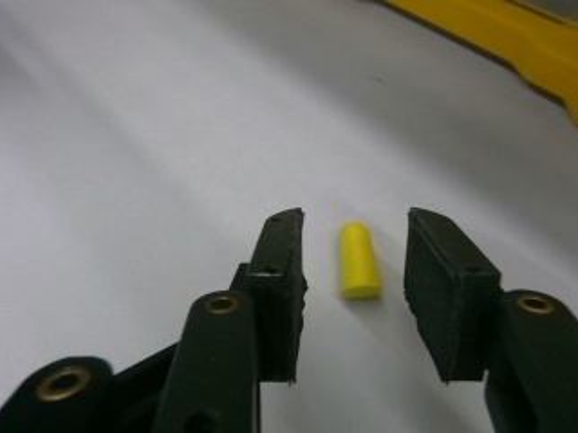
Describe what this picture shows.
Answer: Two black gripper fingers are open on either side of a small yellow plug on a whitish surface, with part of a larger yellow object in the top right corner.
How far into the scene is the spot at x=239, y=105, counting from the camera? Tell me briefly.
Answer: Close to 16.8 centimetres.
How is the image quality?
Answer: The image is a bit soft and grainy, with dim, greyish lighting.
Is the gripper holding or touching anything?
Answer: No, the gripper doesn't appear to be holding anything.
Let me know whether the small yellow foam plug near x=358, y=260 is farther from the camera than 20 centimetres.
Answer: No
